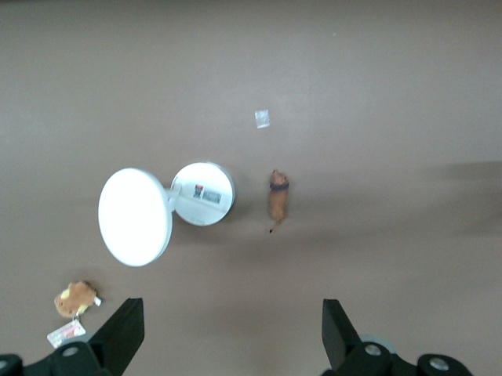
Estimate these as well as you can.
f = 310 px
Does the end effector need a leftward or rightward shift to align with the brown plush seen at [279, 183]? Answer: right
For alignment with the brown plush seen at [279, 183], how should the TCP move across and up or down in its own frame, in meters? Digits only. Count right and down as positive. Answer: 0.054, -0.044
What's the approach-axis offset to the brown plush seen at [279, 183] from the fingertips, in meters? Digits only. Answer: 0.355
